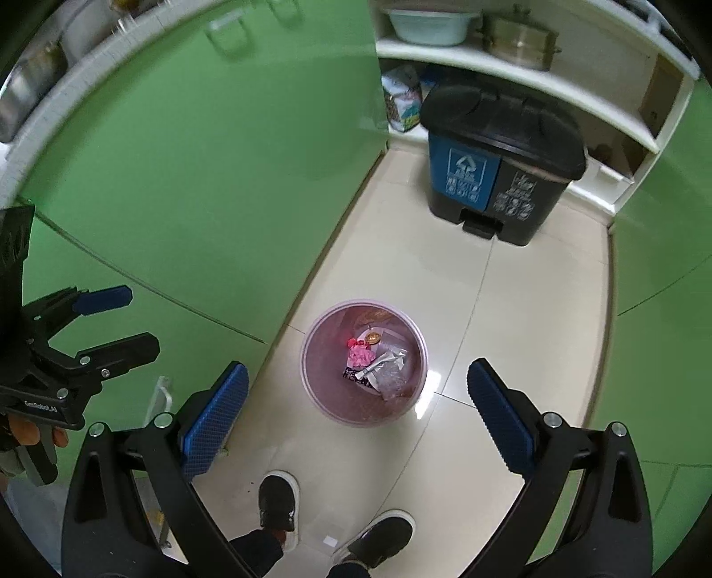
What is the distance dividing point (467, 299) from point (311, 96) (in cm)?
64.5

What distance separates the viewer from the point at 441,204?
770 millimetres

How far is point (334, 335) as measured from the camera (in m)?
0.53

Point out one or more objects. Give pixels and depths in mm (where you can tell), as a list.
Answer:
- round pink waste basket [324, 391]: 471 mm
- clear plastic bag [392, 376]
- pink crumpled scrap [362, 355]: 566 mm
- two-part pedal bin [498, 174]: 538 mm

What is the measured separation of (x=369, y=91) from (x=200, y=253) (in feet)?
2.14

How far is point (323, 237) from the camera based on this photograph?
2.511 ft

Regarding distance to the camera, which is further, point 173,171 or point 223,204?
point 223,204

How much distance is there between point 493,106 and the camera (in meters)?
0.49

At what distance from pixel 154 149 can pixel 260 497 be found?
830 mm

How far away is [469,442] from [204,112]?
34.21 inches

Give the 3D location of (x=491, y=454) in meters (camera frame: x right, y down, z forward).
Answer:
(0.353, 0.432, 0.551)

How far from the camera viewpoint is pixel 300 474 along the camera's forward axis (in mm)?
618

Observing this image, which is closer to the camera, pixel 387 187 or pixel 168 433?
pixel 168 433

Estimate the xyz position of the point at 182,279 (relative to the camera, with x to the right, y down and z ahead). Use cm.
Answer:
(-27.6, -1.3, 37.3)

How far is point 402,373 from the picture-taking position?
0.52m

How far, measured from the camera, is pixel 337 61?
470 mm

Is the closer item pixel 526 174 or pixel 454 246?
pixel 526 174

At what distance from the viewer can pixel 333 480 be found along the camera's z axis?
60.0 cm
